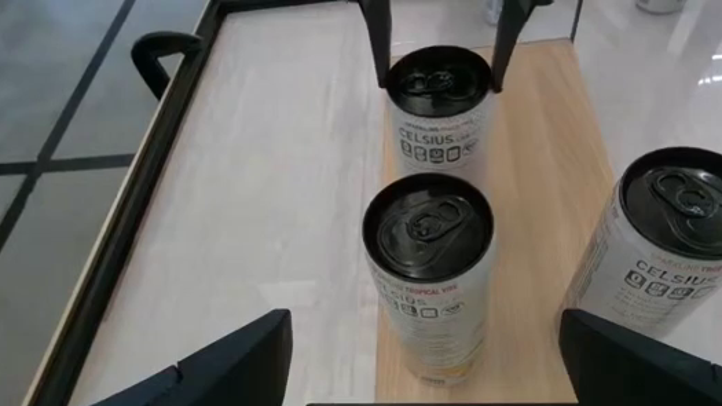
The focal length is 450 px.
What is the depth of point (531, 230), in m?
0.334
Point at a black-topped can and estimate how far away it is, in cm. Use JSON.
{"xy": [688, 219], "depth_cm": 17.4}
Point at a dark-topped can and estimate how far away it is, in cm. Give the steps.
Position in the image: (438, 83)
Opposite edges: (392, 108), (487, 118)
Size in pixels = √((487 − 392)² + (118 − 108)²) = 96 px
Real size ≈ 4.9 cm
Depth = focal length × real size / size in pixels = 450 × 4.9 / 96 = 23.0 cm
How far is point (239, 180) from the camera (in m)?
0.481
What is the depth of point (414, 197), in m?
0.196
